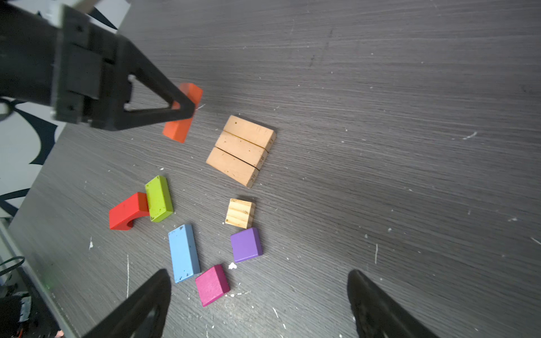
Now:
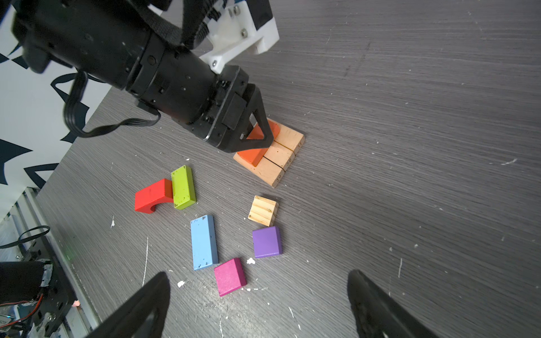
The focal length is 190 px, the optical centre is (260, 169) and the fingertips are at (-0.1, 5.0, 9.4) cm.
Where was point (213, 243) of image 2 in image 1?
[193, 252]
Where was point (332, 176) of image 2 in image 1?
[305, 169]
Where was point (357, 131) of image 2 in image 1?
[326, 120]
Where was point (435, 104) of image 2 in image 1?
[398, 86]
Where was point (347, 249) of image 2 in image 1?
[324, 242]
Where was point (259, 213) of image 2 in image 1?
[236, 216]
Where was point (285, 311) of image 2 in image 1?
[269, 312]
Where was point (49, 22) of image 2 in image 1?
out of view
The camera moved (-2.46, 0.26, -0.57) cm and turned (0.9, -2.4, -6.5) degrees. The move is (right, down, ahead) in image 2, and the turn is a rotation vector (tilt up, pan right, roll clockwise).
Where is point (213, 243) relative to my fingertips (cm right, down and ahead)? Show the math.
Match in image 1: (193, 252)
Lens distortion: small
With the camera's turn undone = (193, 252) rotated by (-0.9, 2.4, 6.5) degrees = (192, 247)
Shift in x = 192 - 213 = -21 px
Pixels from centre = 192 - 260 = -68 px
Depth = (focal length × move right - pixels from centre × move ahead) / shift = (190 × (-2.46) - (-68) × (-0.57)) / (-21) = (-467.4 - 38.76) / (-21) = -506.16 / (-21) = 24.1 cm
Right of the camera ≈ -5.9 cm
Down from the camera ≈ 8.8 cm
Offset = (right, down, depth) - fingertips = (-5.9, 8.8, 24.1) - (-0.1, 5.0, 9.4) = (-5.8, 3.8, 14.7) cm
Would the fingertips close on that exact spot? no
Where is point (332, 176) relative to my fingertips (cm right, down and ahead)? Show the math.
Match in image 1: (305, 169)
Lens distortion: small
With the camera's turn undone = (305, 169) rotated by (-0.9, 2.4, 6.5) degrees = (313, 178)
Shift in x = 313 - 332 = -19 px
Pixels from centre = 313 - 260 = 53 px
Depth = (focal length × move right - pixels from centre × move ahead) / shift = (190 × (-2.46) - 53 × (-0.57)) / (-19) = (-467.4 - (-30.21)) / (-19) = -437.19 / (-19) = 23.0 cm
Right of the camera = (x - centre x) × depth / focal length = (332 - 260) × 23.0 / 190 = 8.7 cm
Down from the camera = (y - centre y) × depth / focal length = (176 - 169) × 23.0 / 190 = 0.8 cm
Offset = (right, down, depth) - fingertips = (8.7, 0.8, 23.0) - (-0.1, 5.0, 9.4) = (8.8, -4.2, 13.6) cm
Would the fingertips close on that exact spot? no
